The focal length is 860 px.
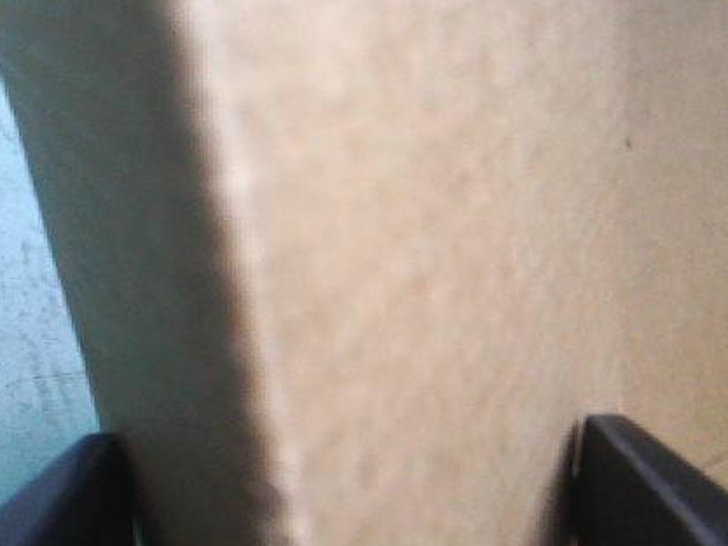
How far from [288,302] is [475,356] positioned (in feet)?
0.107

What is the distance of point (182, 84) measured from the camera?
64 mm

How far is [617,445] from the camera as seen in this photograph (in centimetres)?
10.6

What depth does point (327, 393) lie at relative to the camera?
0.075m

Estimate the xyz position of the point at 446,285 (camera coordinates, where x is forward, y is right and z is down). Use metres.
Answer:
(0.089, 0.008, 0.001)

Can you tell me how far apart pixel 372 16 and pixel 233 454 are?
40mm

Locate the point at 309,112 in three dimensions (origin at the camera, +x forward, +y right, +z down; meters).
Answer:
(0.069, -0.004, -0.013)

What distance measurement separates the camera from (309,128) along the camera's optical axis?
69mm

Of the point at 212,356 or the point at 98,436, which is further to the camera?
the point at 98,436

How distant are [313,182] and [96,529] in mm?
57

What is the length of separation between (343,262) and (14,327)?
13.29 inches

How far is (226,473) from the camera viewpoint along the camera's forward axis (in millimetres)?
81

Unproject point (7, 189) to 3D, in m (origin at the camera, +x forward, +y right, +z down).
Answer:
(0.398, -0.165, -0.039)

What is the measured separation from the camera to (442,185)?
0.086m

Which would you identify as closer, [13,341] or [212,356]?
[212,356]

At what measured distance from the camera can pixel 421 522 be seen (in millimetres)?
90

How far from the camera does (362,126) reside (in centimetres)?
7.4

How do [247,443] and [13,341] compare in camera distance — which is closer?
[247,443]

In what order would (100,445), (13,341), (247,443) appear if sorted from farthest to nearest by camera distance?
(13,341) > (100,445) > (247,443)

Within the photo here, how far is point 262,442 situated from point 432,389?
0.022 meters

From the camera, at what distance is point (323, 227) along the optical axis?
7.2 cm

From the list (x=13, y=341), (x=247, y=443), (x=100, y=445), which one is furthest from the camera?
(x=13, y=341)

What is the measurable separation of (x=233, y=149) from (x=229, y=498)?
1.38 inches
